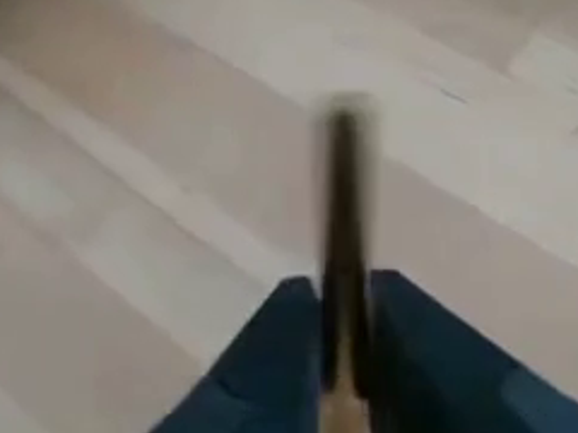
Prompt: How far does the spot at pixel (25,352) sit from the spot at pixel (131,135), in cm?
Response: Around 8.8 cm

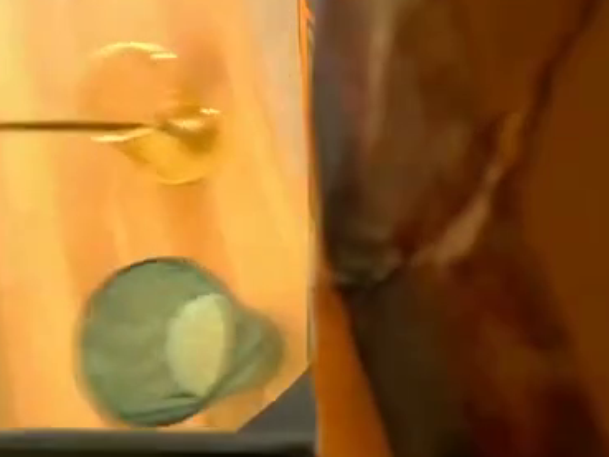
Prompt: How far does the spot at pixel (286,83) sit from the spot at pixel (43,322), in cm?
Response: Around 30.5 cm

